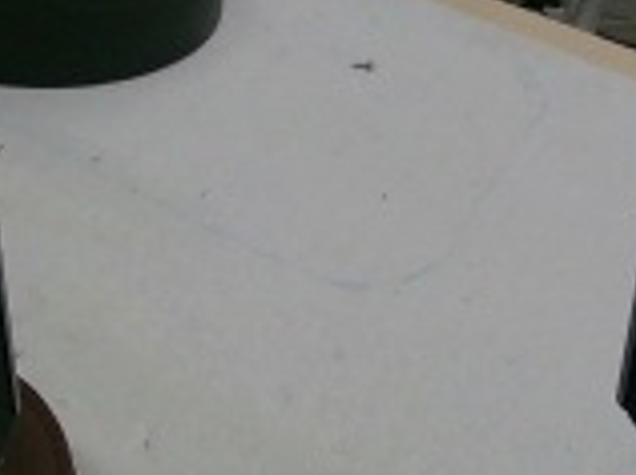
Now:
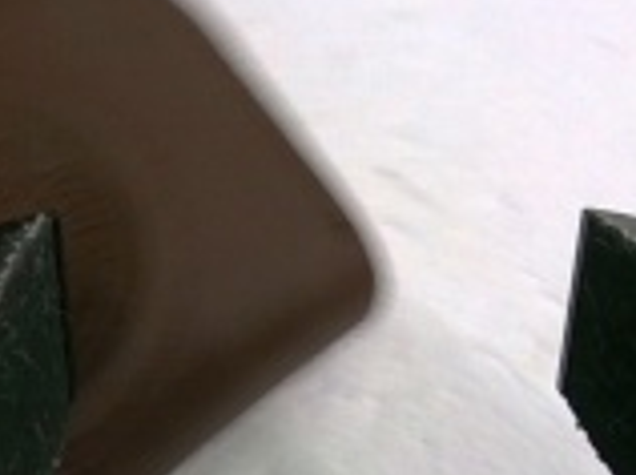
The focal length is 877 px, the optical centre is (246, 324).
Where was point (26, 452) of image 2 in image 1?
on the gripper
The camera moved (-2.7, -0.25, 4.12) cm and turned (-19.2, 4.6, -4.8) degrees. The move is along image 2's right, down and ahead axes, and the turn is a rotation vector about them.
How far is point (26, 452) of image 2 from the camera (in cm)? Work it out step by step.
In image 1: it moves with the camera, so can't triangulate
Depth by eye: about 9.5 cm
